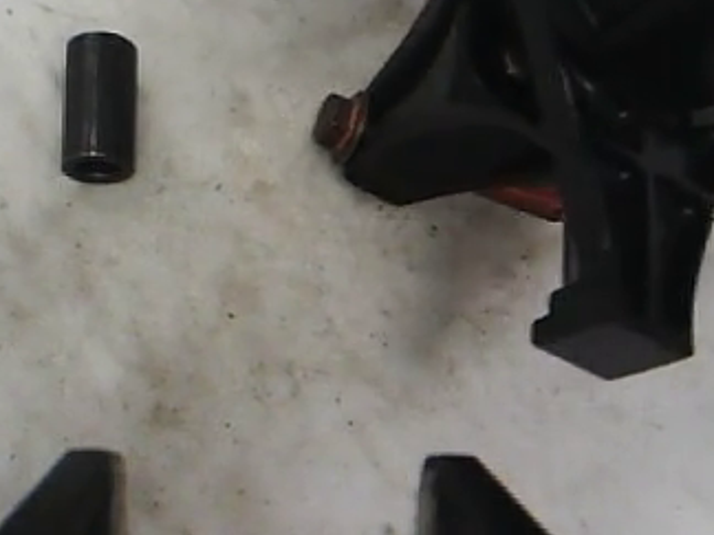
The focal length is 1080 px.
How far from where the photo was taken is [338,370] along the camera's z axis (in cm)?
27.3

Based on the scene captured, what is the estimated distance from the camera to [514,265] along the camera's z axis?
1.001ft

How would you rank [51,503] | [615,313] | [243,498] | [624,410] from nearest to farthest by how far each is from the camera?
[51,503], [615,313], [243,498], [624,410]

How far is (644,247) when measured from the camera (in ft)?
0.613

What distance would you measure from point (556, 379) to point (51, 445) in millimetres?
135

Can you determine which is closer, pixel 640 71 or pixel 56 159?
pixel 640 71

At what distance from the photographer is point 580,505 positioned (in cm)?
28.9

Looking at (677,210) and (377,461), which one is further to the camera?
(377,461)

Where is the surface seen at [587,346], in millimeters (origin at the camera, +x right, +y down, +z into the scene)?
(39, 13, 191)

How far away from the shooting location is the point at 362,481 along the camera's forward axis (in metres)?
0.266

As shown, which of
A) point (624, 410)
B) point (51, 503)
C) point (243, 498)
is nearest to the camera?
point (51, 503)

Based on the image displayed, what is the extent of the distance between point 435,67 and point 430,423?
9.2 centimetres

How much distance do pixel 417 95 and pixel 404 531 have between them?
104mm

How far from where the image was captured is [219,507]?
0.250 metres

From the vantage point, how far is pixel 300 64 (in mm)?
298

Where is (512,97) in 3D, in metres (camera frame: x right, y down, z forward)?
(0.031, -0.034, 0.220)

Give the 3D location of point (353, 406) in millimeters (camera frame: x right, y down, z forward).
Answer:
(-1, 34, 272)

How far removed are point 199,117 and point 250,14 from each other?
0.037 meters

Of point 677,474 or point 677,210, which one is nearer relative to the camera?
point 677,210

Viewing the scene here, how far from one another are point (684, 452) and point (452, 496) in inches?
8.50

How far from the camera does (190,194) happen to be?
10.69 inches

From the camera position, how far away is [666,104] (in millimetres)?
199
